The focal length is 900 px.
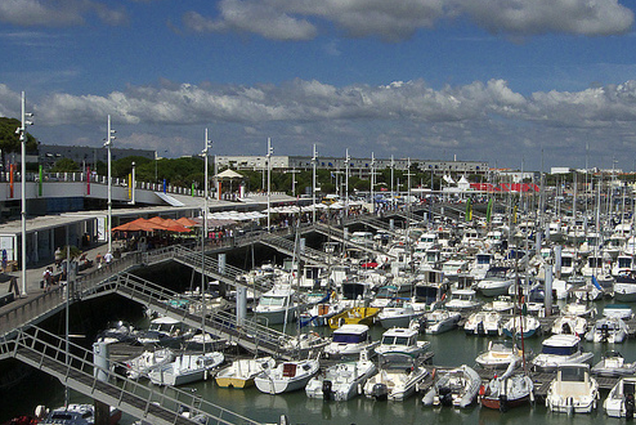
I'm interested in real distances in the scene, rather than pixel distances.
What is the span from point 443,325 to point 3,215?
3524 centimetres

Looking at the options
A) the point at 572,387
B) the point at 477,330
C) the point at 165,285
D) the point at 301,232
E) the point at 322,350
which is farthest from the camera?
the point at 301,232

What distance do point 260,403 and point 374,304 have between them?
641 inches

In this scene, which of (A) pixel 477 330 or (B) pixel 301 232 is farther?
(B) pixel 301 232

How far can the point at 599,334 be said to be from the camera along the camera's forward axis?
4157 cm

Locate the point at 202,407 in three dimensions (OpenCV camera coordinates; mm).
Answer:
(-3883, 6656, 31048)

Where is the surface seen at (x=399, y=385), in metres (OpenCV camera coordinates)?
(2.92, 6.17, 31.84)

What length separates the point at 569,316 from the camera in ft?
151

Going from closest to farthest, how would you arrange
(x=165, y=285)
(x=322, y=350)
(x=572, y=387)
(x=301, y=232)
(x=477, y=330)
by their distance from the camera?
(x=572, y=387) → (x=322, y=350) → (x=477, y=330) → (x=165, y=285) → (x=301, y=232)

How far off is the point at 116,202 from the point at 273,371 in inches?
2032

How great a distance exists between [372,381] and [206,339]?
32.8ft

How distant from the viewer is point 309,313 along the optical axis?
4597cm

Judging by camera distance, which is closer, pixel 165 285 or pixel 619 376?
pixel 619 376

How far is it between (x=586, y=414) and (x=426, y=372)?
612 cm

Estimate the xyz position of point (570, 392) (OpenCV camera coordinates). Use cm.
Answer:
(856, 609, 2979)

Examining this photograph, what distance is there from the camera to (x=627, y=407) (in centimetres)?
2867

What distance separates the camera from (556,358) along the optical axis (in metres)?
35.3

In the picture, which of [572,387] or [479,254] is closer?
[572,387]

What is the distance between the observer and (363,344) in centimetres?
3818

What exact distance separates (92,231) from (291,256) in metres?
14.2

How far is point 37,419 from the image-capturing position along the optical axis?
26266mm

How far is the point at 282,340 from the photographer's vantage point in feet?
125

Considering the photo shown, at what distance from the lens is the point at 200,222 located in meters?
61.3
